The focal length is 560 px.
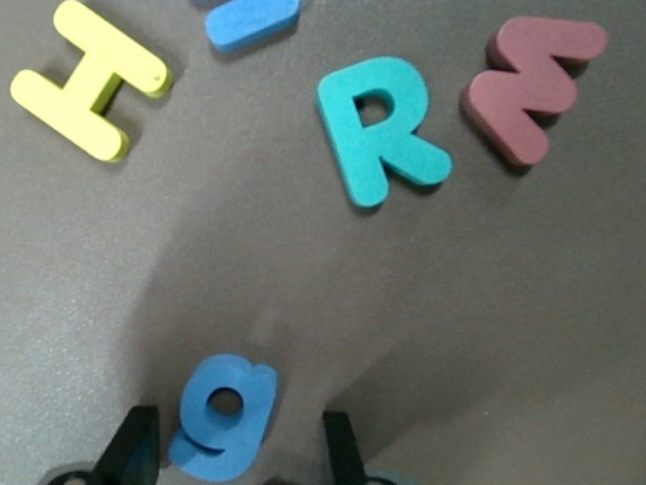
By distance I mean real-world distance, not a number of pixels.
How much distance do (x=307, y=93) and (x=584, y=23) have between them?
68 millimetres

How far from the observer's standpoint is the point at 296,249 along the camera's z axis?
0.149 metres

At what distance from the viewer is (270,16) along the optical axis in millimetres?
134

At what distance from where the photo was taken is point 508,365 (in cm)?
15.5

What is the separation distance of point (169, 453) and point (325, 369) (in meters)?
0.048

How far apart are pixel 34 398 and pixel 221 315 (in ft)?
0.192

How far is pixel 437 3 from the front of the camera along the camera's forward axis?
0.144 meters

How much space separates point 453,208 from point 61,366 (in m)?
0.115

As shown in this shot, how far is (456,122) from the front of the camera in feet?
0.483

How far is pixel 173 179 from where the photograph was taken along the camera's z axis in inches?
5.73

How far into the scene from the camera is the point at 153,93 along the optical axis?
13.7 cm

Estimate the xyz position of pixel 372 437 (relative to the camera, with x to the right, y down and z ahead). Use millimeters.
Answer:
(13, 54, 156)

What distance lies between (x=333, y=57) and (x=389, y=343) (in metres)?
0.076

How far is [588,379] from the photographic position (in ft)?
0.512

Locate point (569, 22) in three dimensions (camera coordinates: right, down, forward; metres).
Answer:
(0.058, -0.052, 0.138)

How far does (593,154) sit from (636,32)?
31mm

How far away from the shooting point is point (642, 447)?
0.159 m

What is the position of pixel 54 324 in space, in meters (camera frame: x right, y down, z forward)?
(-0.074, 0.023, 0.148)
